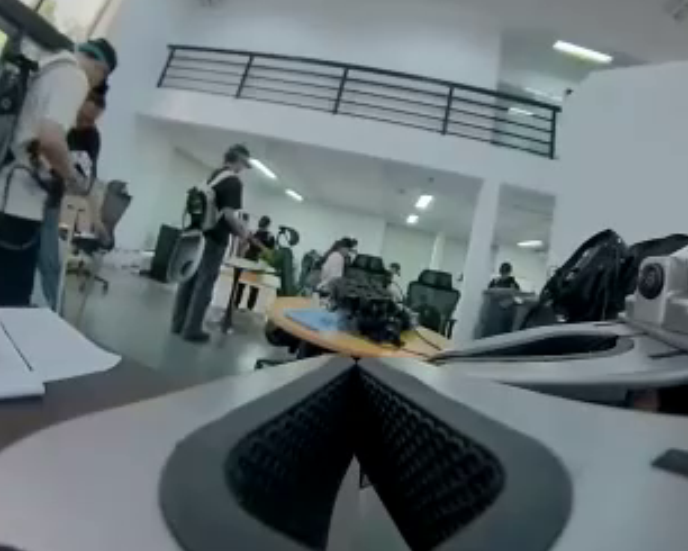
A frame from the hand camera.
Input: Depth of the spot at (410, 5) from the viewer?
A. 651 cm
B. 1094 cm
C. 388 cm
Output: C
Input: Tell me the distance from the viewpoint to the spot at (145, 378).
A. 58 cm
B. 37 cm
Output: A
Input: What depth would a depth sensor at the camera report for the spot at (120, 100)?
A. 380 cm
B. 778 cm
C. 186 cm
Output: A
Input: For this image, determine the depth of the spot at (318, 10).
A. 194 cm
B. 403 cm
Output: B
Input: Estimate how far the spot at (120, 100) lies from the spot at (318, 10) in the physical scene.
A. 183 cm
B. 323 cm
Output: B
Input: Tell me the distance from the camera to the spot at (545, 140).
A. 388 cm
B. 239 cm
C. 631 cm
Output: A
